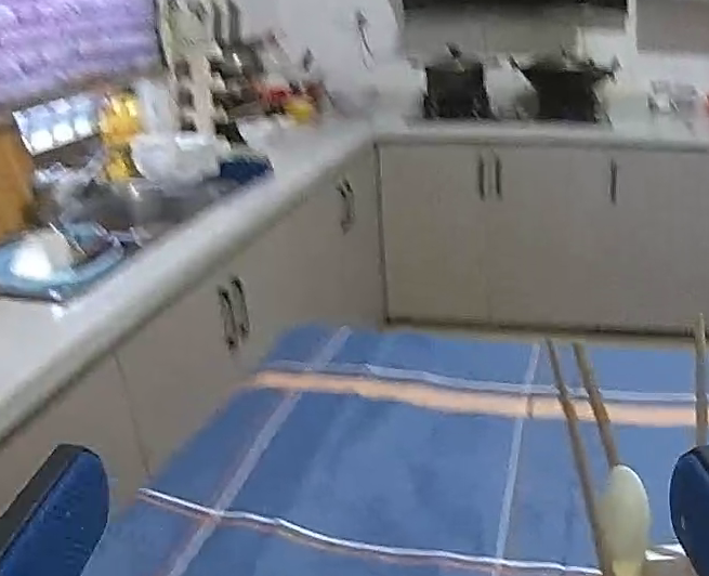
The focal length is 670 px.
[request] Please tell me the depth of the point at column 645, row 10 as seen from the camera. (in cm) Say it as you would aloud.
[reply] Two hundred twenty-seven centimetres.
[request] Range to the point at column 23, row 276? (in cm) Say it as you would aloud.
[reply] One hundred eleven centimetres.
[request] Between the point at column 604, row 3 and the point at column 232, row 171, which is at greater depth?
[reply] The point at column 604, row 3.
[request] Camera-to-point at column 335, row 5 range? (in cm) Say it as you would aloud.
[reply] Two hundred sixty-four centimetres.
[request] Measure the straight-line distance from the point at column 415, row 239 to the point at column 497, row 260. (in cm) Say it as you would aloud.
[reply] Thirty centimetres.
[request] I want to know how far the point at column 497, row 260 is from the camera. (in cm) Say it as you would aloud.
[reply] Two hundred thirty-one centimetres.
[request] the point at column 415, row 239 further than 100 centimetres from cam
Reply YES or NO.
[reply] YES.
